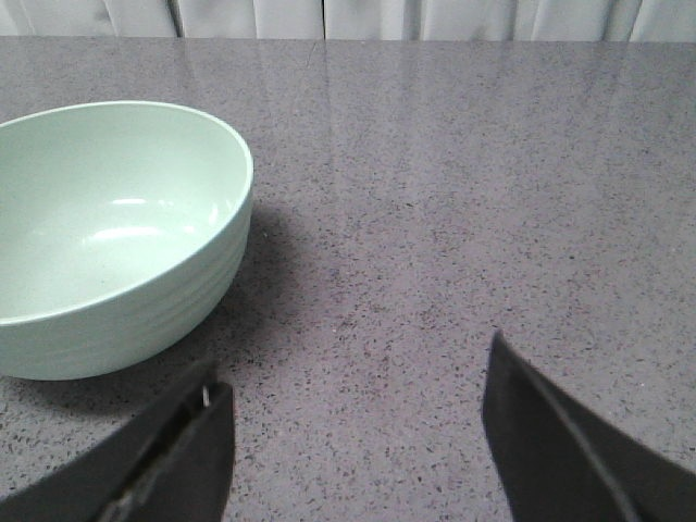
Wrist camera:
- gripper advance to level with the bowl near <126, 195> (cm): 27.9
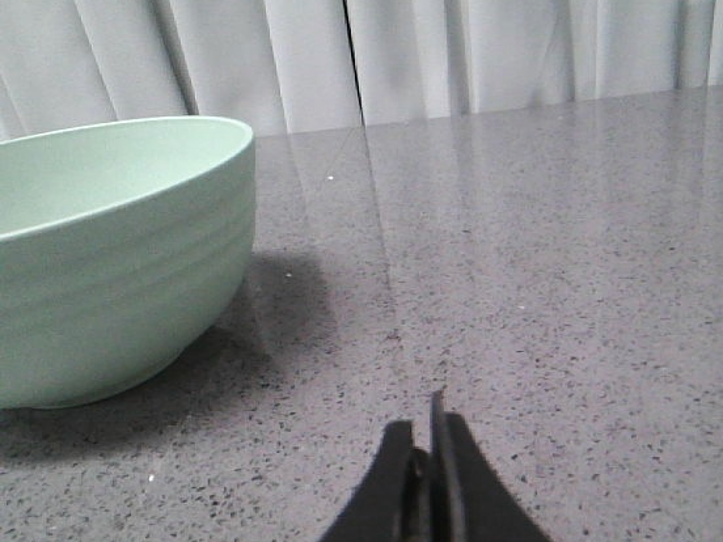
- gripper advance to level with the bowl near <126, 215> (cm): 12.1
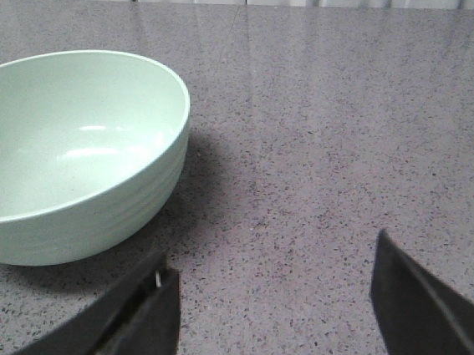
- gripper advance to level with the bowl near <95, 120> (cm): 27.8
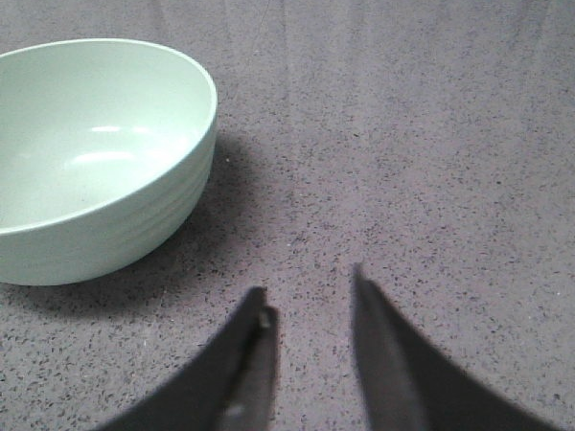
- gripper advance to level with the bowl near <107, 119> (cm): 28.0
